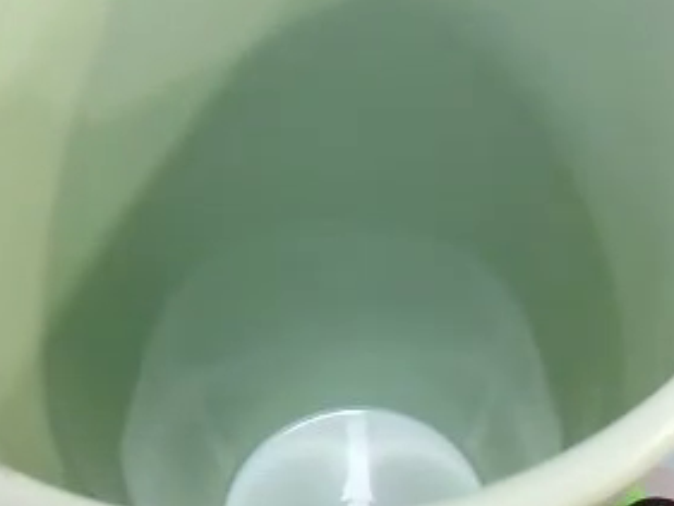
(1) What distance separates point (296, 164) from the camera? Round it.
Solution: around 14cm
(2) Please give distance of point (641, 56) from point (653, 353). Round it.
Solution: around 4cm
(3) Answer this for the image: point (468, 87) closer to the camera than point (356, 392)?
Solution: yes
